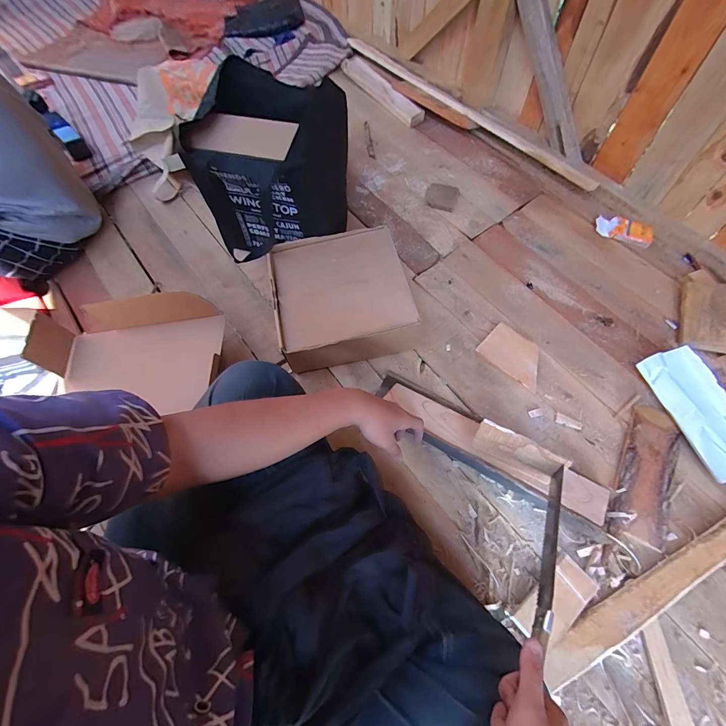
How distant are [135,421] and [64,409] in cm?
5.5

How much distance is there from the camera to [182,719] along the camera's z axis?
9.51 inches

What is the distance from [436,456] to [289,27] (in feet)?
5.161

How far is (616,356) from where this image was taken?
0.717 metres

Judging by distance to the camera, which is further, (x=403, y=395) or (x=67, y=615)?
(x=403, y=395)

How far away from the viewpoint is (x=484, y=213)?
2.896ft

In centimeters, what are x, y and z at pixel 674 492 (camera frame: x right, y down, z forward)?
(53.8, 22.4, 60.2)

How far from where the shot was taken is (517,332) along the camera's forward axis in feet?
2.401

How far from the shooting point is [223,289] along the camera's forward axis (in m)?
0.808

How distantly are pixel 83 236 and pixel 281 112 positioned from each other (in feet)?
1.862

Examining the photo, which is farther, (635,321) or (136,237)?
(136,237)

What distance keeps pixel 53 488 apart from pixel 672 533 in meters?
0.817

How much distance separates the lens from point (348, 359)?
2.293ft

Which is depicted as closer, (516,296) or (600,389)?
(600,389)

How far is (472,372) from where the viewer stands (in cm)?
70.6

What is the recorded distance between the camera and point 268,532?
0.408 metres

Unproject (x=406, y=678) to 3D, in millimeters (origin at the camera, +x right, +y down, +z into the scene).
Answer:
(44, 321, 355)

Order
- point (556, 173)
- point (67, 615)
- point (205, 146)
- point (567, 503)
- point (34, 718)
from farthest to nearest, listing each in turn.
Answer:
1. point (556, 173)
2. point (205, 146)
3. point (567, 503)
4. point (67, 615)
5. point (34, 718)

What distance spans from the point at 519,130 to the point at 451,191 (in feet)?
1.059

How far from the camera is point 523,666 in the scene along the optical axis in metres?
0.320

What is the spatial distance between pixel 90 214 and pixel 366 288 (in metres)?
0.697

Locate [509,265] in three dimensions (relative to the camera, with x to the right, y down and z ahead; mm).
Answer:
(341, -226, 813)

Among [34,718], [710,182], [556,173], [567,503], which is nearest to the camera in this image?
[34,718]
